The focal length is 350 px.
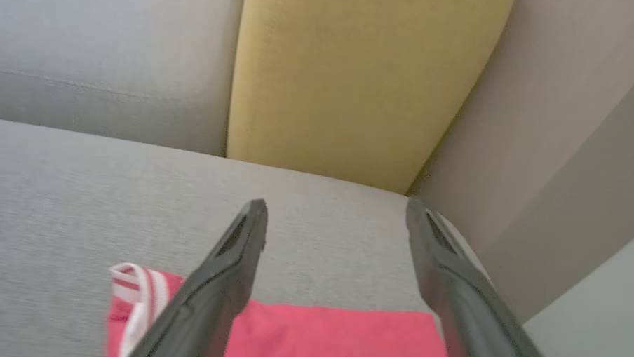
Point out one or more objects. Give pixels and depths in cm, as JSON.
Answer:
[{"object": "garment", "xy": [332, 350], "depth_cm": 20.1}, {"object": "wall", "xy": [583, 41], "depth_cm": 34.0}]

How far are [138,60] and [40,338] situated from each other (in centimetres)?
41.7

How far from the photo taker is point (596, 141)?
334 millimetres

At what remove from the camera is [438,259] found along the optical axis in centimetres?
8.2

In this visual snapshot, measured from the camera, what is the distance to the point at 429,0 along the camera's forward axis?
0.376 m

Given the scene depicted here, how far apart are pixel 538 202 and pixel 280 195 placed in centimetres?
29.8

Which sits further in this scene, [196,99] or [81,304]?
[196,99]

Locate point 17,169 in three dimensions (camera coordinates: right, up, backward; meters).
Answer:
(-0.237, 0.007, -0.277)

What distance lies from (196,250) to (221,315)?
0.204m

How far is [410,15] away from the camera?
15.04 inches

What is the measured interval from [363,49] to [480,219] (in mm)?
264

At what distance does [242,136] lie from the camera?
1.580 feet

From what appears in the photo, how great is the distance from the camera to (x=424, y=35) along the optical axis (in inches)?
15.72

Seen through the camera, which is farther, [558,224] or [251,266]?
[558,224]

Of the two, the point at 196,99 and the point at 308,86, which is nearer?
the point at 308,86

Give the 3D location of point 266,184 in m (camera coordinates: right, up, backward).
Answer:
(-0.053, -0.006, -0.361)

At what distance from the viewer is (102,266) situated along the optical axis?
23.2cm

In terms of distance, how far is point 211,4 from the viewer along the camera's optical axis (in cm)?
76.3
